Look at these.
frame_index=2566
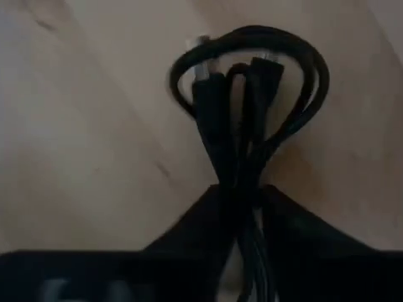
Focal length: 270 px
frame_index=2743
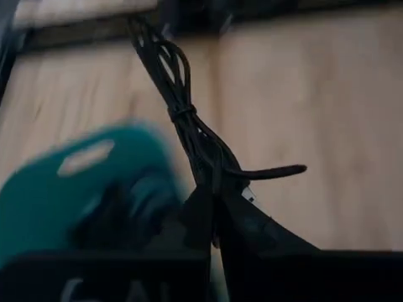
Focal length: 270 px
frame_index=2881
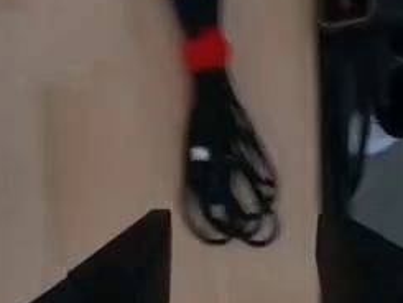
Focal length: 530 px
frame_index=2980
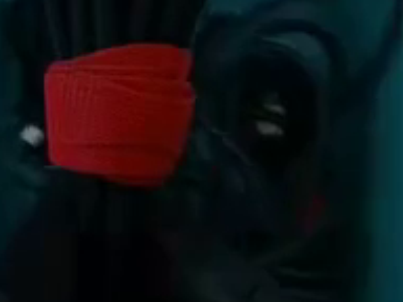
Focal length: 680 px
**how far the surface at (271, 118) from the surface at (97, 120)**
The distance is about 224 millimeters.

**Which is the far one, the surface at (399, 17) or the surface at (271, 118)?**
It would be the surface at (271, 118).

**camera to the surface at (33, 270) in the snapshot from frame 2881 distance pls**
Its depth is about 273 millimeters.

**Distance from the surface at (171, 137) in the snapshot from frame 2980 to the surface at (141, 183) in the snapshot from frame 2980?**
Close to 8 millimeters.

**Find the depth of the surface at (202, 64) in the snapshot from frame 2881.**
275 millimeters.

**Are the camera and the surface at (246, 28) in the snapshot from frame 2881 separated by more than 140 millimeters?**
yes

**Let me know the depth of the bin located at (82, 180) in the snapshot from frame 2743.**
Roughly 332 millimeters.

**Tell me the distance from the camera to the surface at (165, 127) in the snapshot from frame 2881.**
Estimated at 286 millimeters.

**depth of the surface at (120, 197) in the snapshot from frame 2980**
The surface at (120, 197) in the snapshot from frame 2980 sits about 99 millimeters away.

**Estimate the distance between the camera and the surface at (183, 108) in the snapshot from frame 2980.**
101 millimeters, roughly.

